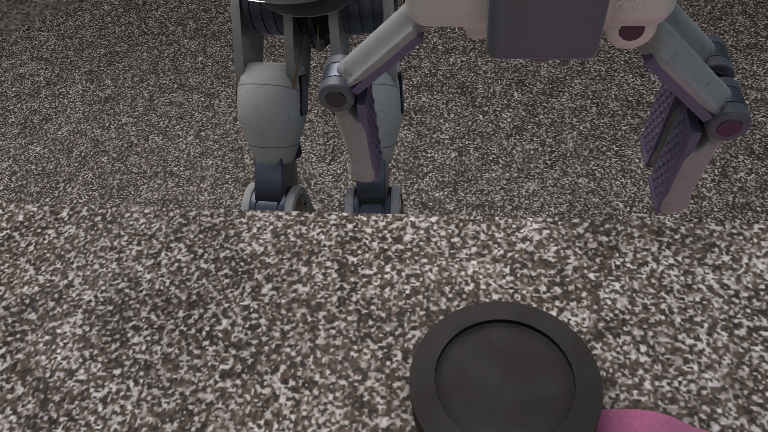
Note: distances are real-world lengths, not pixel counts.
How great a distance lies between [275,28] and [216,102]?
966 millimetres

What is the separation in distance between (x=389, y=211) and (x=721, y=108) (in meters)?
0.758

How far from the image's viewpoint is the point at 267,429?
38.6 centimetres

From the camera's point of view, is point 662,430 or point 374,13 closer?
point 662,430

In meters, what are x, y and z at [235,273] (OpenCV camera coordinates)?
(-0.110, 0.043, 0.462)

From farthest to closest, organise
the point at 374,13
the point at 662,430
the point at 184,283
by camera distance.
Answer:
the point at 374,13
the point at 184,283
the point at 662,430

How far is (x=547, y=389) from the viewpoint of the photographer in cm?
35.5

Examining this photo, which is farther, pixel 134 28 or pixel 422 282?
pixel 134 28

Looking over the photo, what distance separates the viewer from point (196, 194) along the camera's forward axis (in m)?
1.611

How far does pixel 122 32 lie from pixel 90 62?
0.168m

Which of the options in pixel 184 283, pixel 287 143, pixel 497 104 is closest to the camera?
pixel 184 283

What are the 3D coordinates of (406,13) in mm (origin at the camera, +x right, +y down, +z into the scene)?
(8, -72, 223)

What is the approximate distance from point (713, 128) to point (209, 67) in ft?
6.216

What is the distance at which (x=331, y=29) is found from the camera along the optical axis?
901 millimetres

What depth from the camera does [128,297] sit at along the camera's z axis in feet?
1.498

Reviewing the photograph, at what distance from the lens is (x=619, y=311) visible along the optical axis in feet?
1.367

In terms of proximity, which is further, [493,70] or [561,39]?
[493,70]

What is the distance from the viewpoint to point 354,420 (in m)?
0.385

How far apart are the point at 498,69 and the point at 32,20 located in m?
1.645

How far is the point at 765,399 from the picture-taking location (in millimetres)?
372

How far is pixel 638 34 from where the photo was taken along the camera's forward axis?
0.647 ft

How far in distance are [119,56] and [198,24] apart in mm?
277

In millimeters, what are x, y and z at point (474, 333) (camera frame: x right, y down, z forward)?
(56, 73, 385)
